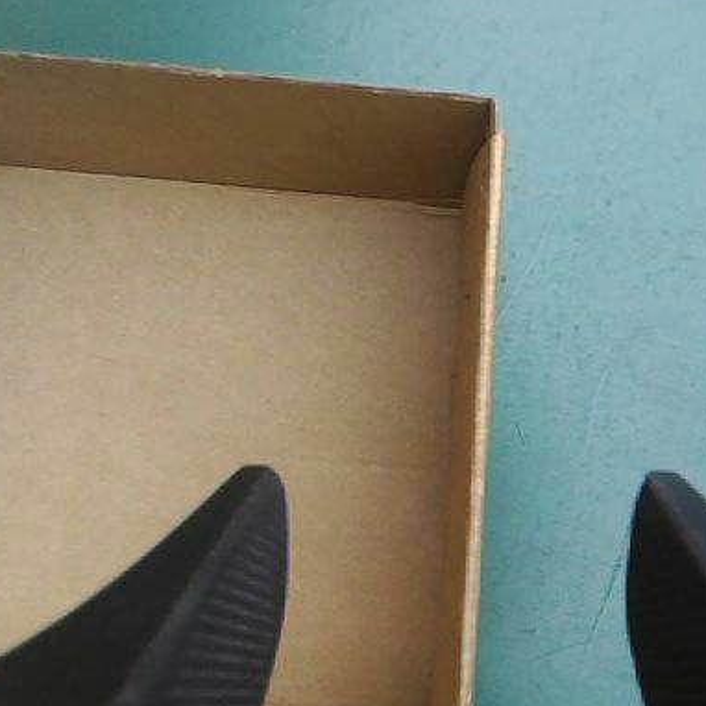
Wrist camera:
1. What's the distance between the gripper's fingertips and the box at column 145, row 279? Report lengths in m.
0.212 m
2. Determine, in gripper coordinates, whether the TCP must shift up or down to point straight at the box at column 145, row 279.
down
